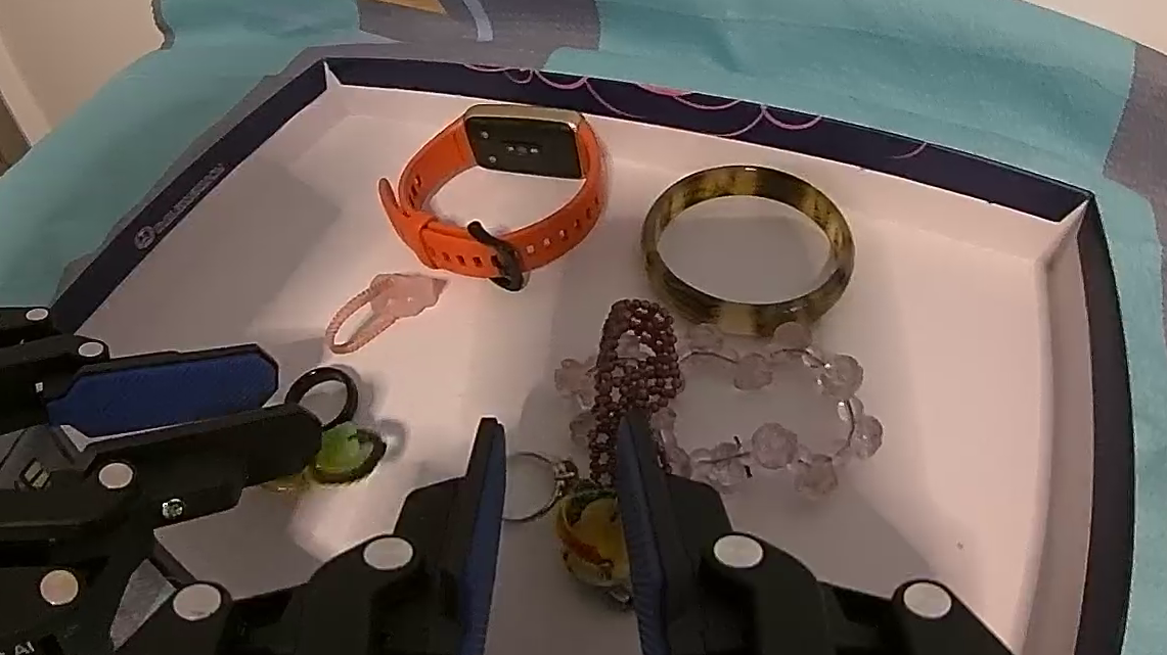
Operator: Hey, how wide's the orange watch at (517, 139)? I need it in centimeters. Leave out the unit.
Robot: 6.7
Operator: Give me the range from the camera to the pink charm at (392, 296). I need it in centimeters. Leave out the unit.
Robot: 18.2
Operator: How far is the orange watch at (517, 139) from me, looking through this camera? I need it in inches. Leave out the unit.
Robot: 8.1
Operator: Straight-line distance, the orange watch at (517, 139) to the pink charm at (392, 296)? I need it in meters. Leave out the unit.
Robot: 0.067
